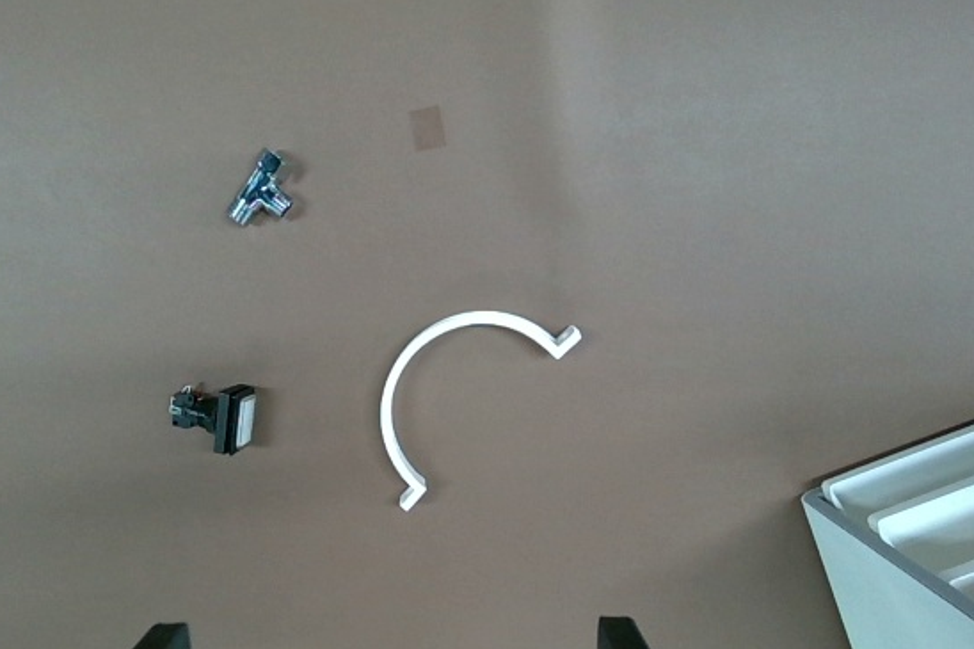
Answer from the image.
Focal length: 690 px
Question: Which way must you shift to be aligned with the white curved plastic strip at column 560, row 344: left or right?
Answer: right

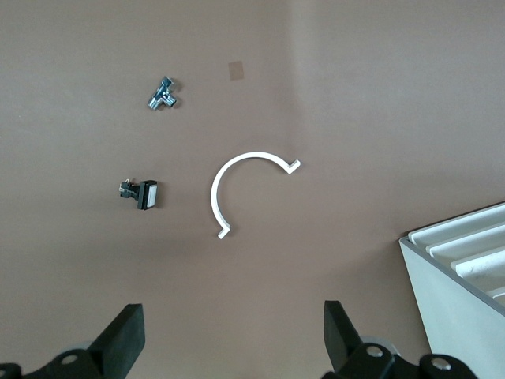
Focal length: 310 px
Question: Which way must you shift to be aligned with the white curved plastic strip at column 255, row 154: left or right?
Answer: right

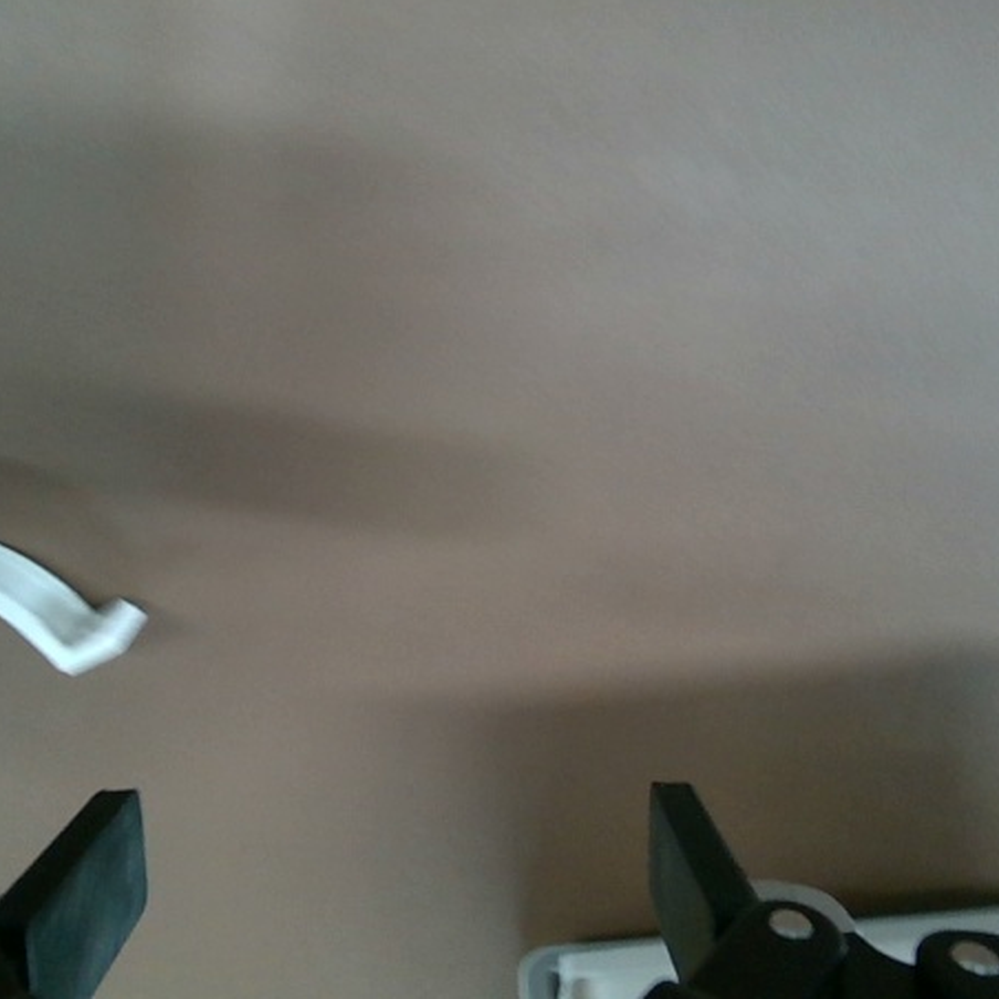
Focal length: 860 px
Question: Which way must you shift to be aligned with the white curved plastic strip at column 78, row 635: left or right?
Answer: left

